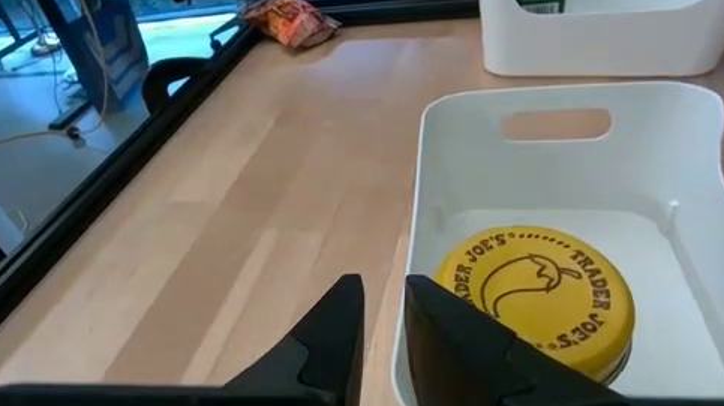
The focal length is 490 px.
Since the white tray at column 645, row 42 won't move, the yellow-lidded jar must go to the right in the image to meet it.
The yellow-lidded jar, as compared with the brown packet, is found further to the right in the image.
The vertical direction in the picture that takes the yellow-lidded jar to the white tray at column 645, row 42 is up.
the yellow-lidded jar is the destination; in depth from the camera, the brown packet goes closer
